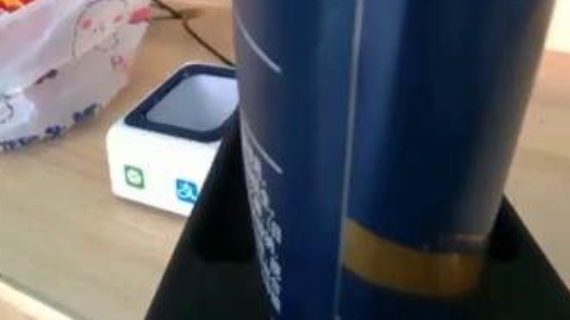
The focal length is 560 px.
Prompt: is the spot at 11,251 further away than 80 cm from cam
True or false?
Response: False

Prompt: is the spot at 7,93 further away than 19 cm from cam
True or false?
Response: True

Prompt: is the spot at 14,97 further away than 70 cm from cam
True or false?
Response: False

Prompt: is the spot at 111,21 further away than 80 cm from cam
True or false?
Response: False

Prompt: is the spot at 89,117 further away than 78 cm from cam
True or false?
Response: False

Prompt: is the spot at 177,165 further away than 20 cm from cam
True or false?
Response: True

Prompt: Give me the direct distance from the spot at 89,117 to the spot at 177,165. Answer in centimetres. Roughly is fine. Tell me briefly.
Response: Around 20 cm.

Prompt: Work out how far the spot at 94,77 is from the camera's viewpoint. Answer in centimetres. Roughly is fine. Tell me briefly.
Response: About 50 cm from the camera.

